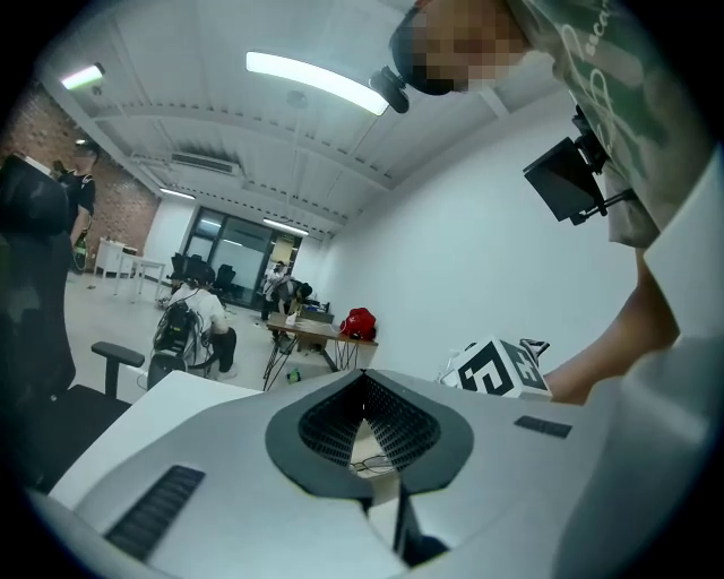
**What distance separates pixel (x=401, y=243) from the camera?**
172.8 cm

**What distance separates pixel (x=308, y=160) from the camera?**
217.1 cm

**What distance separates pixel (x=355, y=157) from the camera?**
199.6 cm

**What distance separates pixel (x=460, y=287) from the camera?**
100.7 cm

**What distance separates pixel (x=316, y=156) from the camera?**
184.7 cm

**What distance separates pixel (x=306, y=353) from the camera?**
271.0 cm

